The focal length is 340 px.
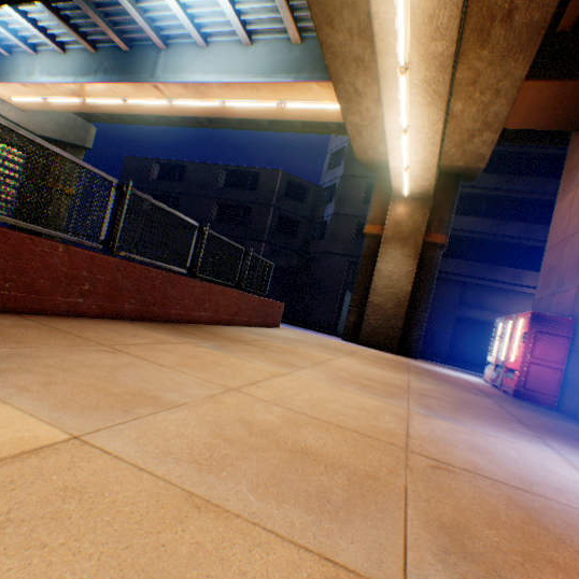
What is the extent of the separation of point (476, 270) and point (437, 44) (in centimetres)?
1910

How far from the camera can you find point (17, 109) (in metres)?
18.1

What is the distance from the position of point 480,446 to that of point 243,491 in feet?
8.34

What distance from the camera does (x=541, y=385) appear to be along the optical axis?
762 centimetres

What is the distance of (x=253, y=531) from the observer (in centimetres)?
121

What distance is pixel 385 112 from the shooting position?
890 cm

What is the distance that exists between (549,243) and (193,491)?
12.4 meters

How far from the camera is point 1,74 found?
16.0 m

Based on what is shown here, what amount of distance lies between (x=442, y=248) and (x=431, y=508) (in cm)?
1327

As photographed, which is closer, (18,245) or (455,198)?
(18,245)

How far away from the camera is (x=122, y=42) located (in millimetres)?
13100

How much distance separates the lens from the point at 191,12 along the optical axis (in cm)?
1120

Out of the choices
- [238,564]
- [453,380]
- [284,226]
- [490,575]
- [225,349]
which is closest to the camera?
[238,564]

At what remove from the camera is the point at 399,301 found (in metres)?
13.3

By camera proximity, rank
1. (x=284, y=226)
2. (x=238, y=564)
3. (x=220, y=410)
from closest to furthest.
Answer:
(x=238, y=564)
(x=220, y=410)
(x=284, y=226)

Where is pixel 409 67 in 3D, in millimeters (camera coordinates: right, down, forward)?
(2471, -4548, 7262)

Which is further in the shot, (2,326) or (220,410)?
(2,326)

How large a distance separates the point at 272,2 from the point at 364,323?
10707mm

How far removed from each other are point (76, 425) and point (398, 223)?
13526mm

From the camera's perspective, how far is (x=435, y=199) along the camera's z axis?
13.6m

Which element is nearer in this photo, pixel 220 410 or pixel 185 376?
pixel 220 410

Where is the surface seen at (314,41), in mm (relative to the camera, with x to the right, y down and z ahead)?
(785, -7607, 10921)

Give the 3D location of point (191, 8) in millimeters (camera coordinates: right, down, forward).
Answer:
(-3086, -8799, 11186)
